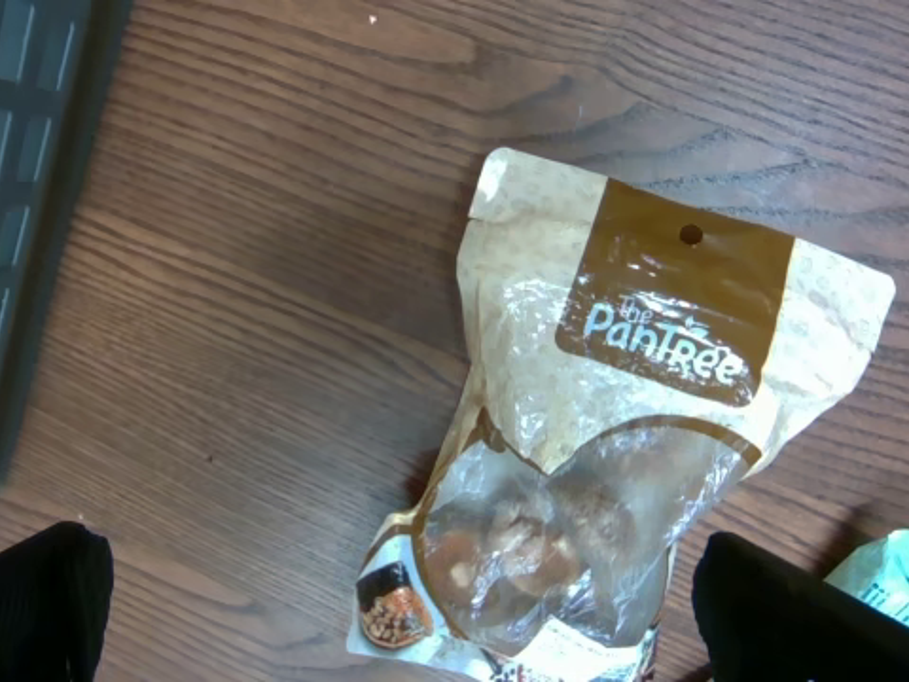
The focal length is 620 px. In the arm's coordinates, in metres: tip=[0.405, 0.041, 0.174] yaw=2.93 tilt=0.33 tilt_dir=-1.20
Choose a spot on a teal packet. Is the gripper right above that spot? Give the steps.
Teal packet: pixel (883, 574)
Going straight down, the gripper lands at: (467, 359)
Offset right in the image: about 0.157 m
Offset up in the image: about -0.072 m
Image right, in the arm's axes = (cos(yaw), sin(yaw)) = (cos(2.93), sin(2.93)) = (-0.978, 0.210)
Image up, in the arm's axes = (-sin(yaw), cos(yaw)) = (-0.210, -0.978)
Move = offset right * image right + offset up * image up = 0.157 * (-0.978, 0.210) + (-0.072) * (-0.210, -0.978) = (-0.138, 0.103) m
Target = tip + move = (0.405, 0.041) + (-0.138, 0.103) = (0.267, 0.144) m
Distance to move = sqrt((-0.138)^2 + 0.103^2) = 0.172 m
Lined up (within 0.02 m)? 0.172 >= 0.02, so no
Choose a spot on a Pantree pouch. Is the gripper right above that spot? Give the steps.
Pantree pouch: pixel (673, 328)
Going straight down, the gripper lands at: (467, 359)
Offset right in the image: about 0.072 m
Offset up in the image: about 0.018 m
Image right, in the arm's axes = (cos(yaw), sin(yaw)) = (cos(2.93), sin(2.93)) = (-0.978, 0.210)
Image up, in the arm's axes = (-sin(yaw), cos(yaw)) = (-0.210, -0.978)
Move = offset right * image right + offset up * image up = 0.072 * (-0.978, 0.210) + 0.018 * (-0.210, -0.978) = (-0.074, -0.002) m
Target = tip + move = (0.405, 0.041) + (-0.074, -0.002) = (0.331, 0.039) m
Distance to move = sqrt((-0.074)^2 + (-0.002)^2) = 0.074 m
Lined up (within 0.02 m)? 0.074 >= 0.02, so no
